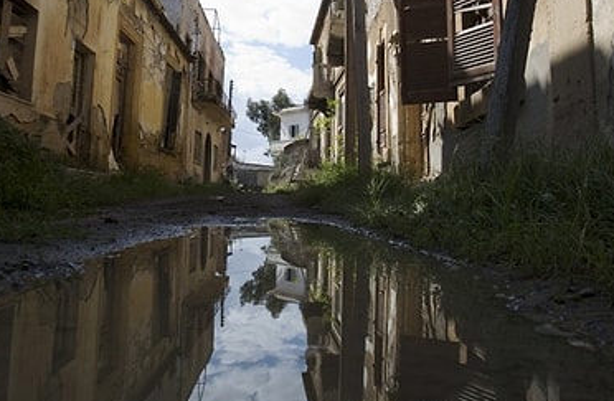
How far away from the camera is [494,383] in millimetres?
1137

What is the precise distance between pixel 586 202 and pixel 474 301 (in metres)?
0.95

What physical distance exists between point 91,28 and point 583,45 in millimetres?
7427

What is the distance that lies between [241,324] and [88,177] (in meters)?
5.53

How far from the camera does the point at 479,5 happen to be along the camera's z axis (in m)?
5.43

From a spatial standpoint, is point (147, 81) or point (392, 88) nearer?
point (392, 88)

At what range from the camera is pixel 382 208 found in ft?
14.5

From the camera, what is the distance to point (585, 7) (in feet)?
12.9

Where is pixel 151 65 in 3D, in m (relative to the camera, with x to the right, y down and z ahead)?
(-3.75, -3.26, 12.88)

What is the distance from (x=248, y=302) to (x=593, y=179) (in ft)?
5.43

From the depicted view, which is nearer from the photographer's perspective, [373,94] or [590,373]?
[590,373]

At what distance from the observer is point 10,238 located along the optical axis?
257 cm

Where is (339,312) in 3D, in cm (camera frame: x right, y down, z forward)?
(10, 34, 177)

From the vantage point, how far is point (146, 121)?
41.6 ft

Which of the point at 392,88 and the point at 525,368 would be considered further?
the point at 392,88

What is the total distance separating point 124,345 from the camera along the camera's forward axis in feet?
4.46

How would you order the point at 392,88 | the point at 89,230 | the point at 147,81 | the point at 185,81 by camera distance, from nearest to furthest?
the point at 89,230, the point at 392,88, the point at 147,81, the point at 185,81

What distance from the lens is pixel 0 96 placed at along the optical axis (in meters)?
6.09

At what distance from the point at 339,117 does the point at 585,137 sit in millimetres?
12561

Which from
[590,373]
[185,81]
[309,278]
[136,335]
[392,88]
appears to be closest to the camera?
[590,373]

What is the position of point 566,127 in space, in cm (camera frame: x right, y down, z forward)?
(193, -56, 422)

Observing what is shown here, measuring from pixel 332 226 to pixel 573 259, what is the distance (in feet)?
8.88

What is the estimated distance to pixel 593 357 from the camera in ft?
4.10
